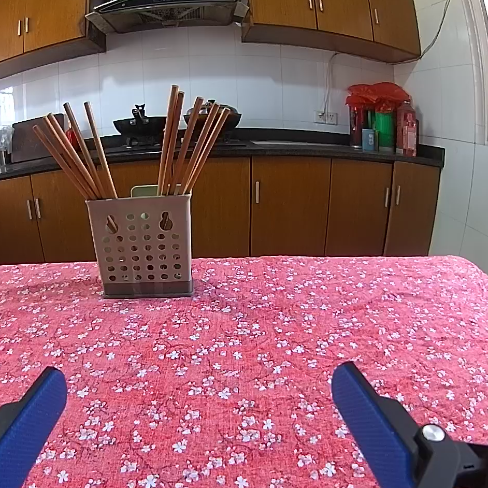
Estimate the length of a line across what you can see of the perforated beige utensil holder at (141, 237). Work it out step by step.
True span ≈ 12.7 cm
Edges: (94, 243), (190, 241)
Apparent span = √((190 - 94)² + (243 - 241)²) = 96 px
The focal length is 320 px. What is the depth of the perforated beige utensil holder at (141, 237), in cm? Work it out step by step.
Distance = focal length × true span / apparent span = 320 × 12.7 / 96 = 42.3 cm
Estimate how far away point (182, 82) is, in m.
1.776
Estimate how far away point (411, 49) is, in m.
1.284
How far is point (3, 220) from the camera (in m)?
1.560
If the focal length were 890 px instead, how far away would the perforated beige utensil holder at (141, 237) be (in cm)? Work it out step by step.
Distance = focal length × true span / apparent span = 890 × 12.7 / 96 = 117.7 cm
